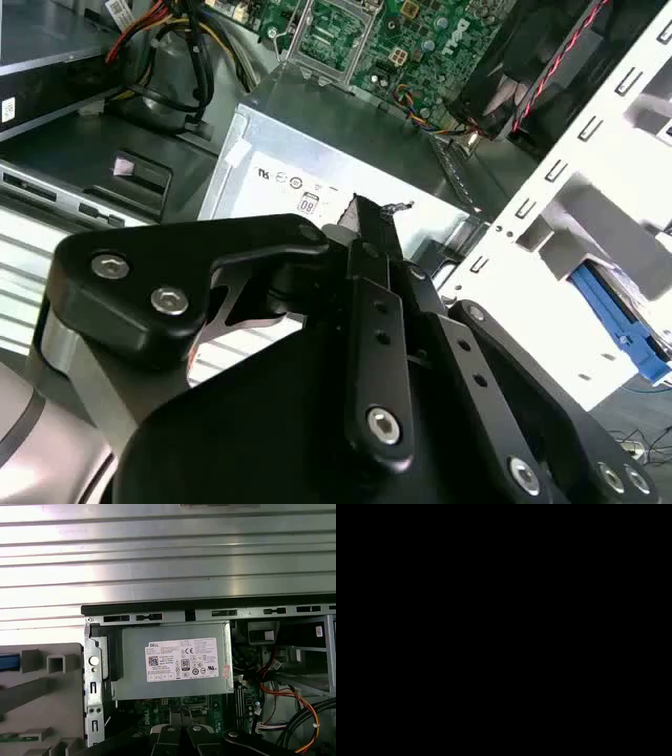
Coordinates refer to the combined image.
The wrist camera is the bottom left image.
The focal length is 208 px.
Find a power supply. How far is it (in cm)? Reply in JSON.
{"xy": [173, 661], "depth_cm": 22.2}
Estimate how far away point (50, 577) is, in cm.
37.8
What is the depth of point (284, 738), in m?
0.30
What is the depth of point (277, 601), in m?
0.22
